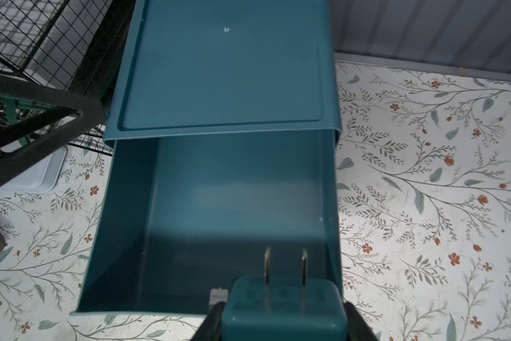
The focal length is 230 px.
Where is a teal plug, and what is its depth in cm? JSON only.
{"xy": [283, 336], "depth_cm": 6.6}
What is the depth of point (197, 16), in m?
0.214
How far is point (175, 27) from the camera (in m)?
0.211
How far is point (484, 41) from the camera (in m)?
0.411
